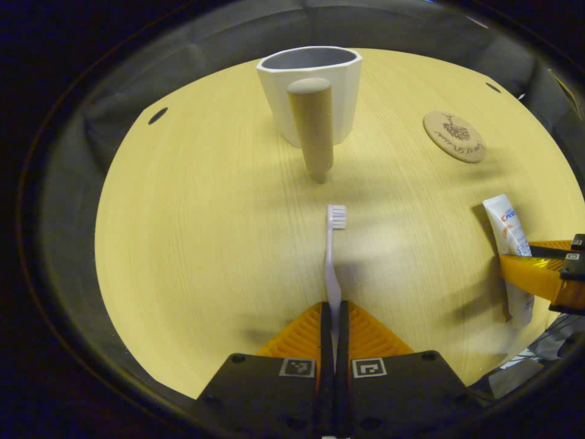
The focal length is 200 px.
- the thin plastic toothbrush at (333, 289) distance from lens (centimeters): 13.9
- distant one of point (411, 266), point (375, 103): point (375, 103)
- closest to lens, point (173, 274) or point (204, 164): point (173, 274)
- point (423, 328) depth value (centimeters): 12.1
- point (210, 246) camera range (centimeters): 18.0
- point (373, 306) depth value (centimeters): 13.7
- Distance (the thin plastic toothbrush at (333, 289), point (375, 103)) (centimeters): 25.9
